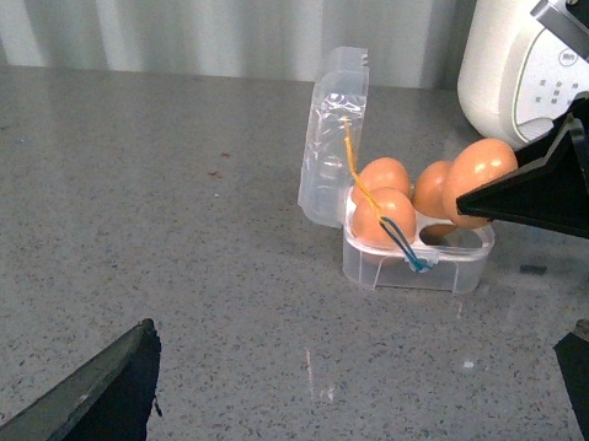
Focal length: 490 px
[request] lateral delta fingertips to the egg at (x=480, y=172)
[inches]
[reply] right: 3.5 in
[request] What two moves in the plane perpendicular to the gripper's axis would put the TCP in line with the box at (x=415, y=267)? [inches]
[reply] right: 2.1 in, then down: 3.9 in
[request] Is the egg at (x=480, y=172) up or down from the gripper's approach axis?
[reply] down
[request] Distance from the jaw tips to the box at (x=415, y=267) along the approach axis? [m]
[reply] about 0.174 m
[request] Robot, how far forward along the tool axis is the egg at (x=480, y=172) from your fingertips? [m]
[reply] about 0.192 m
